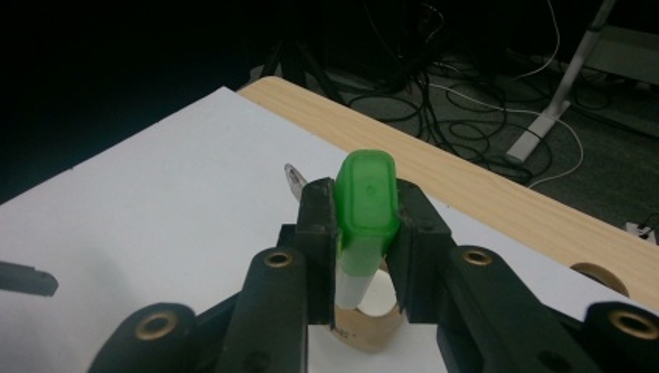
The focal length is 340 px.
Is distance camera to the marker at (366, 204) smaller than 20 centimeters? Yes or no?
=> Yes.
What depth does the camera see the surface at (521, 258) at, in cm?
=> 31.4 centimeters.
Between the marker at (366, 204) and the surface at (117, 153), how far is it, in cm?
=> 47.2 centimeters.
I want to know how far the surface at (246, 92) is from the camera. I need it in cm.
=> 58.1 centimeters.
Determine the distance from the surface at (599, 167) to the surface at (366, 146). I need it in cm.
=> 128.1 centimeters.
i need the depth for the surface at (547, 154)
I need it in cm.
=> 134.7 centimeters.
Seen from the camera, which is farther off, the surface at (599, 167) or the surface at (28, 278)?
=> The surface at (599, 167).
